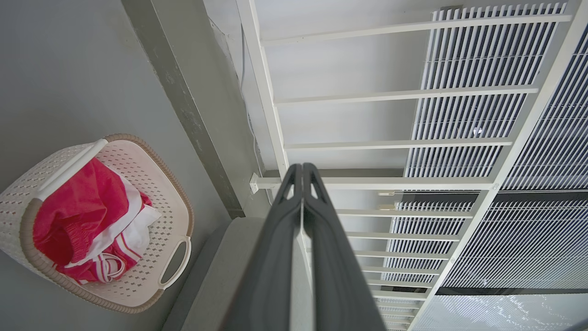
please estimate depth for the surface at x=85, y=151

Close to 11.1 inches.

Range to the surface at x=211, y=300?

22.2 inches from the camera.

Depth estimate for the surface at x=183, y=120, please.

Roughly 26.9 inches.

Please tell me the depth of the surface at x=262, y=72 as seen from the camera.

Roughly 27.4 inches.

